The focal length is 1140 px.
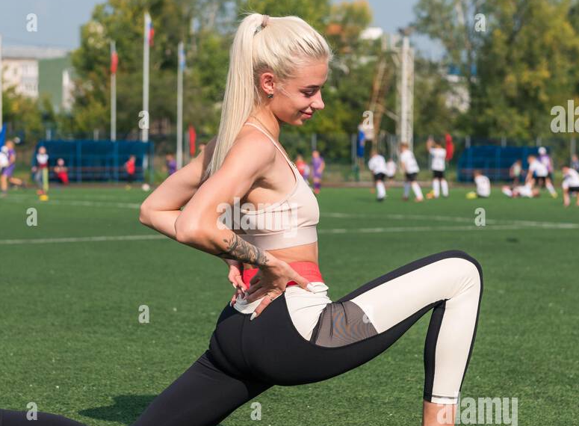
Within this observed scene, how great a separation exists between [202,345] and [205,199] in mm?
4715

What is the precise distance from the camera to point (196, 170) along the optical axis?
438 cm

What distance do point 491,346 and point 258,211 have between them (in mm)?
4781

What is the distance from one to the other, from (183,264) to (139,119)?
201 feet

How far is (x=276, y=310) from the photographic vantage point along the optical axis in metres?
4.15

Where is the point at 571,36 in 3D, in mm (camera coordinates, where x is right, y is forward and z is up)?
(19518, 80429, 12235)

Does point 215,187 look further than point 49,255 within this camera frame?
No

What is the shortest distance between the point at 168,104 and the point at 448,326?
239 feet

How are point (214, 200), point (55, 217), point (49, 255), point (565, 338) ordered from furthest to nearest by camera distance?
point (55, 217) → point (49, 255) → point (565, 338) → point (214, 200)

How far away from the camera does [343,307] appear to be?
13.9 ft

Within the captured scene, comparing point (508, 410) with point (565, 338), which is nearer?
point (508, 410)

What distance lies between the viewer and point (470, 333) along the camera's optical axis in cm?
450

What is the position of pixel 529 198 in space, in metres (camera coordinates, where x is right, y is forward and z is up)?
(8.53, 41.02, 0.51)

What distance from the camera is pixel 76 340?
28.1ft

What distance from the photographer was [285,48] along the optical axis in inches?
160

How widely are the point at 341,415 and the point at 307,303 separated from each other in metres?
2.15

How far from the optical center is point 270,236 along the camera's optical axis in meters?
4.12

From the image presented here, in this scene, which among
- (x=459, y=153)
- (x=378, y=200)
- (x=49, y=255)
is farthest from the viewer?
(x=459, y=153)

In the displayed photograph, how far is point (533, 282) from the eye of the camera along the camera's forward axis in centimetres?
1295

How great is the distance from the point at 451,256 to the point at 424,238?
53.9 feet

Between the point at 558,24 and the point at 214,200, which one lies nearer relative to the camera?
the point at 214,200

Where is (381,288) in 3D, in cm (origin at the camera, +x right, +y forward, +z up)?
(35, 432, -29)

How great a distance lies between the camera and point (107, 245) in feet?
59.4
